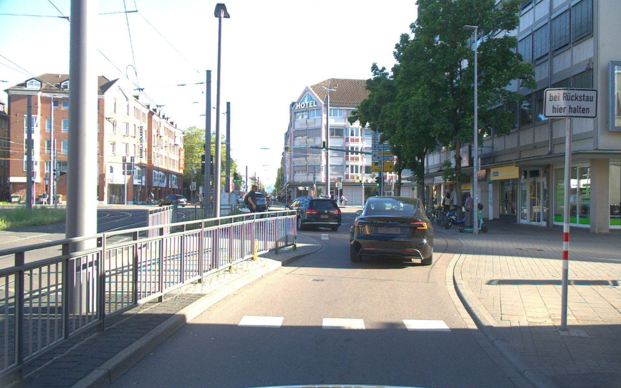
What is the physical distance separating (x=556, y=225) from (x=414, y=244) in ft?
59.1

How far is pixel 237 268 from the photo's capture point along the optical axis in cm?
972

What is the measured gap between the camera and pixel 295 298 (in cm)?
773

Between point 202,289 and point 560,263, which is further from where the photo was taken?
point 560,263

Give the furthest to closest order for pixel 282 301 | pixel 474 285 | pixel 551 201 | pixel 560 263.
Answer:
1. pixel 551 201
2. pixel 560 263
3. pixel 474 285
4. pixel 282 301

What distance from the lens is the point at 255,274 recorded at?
9.31 m

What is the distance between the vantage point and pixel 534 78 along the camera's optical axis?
91.7ft

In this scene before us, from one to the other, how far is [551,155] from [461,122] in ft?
13.6

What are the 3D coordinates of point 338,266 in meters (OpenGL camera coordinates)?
(0.50, -1.54, -11.16)

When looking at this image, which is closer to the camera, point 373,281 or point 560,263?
point 373,281

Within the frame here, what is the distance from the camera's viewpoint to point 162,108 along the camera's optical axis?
2593cm

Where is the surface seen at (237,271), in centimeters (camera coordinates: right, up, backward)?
(-140, -138, -940)

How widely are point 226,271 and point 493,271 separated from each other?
546 cm

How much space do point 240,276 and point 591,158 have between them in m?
18.9

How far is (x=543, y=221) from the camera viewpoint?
27082 millimetres

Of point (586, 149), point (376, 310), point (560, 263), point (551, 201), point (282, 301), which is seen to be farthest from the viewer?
point (551, 201)

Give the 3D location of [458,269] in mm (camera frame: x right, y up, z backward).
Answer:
(3031, -1592, -11062)

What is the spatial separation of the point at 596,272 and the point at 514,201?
2118cm

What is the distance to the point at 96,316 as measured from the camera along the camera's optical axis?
5.14 m

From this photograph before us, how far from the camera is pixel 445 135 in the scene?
25211 millimetres

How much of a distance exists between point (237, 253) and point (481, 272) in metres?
4.94

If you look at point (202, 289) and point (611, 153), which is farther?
point (611, 153)

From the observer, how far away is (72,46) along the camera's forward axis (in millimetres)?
6092
